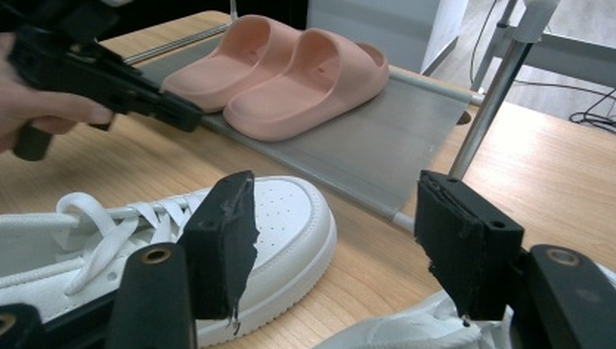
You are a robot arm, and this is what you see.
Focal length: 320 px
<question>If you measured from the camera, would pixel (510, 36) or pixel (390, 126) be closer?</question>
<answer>pixel (390, 126)</answer>
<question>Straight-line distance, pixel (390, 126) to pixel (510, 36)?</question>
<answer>1.426 m</answer>
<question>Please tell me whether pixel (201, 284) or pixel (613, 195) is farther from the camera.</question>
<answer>pixel (613, 195)</answer>
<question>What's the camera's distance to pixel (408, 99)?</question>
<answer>0.430 m</answer>
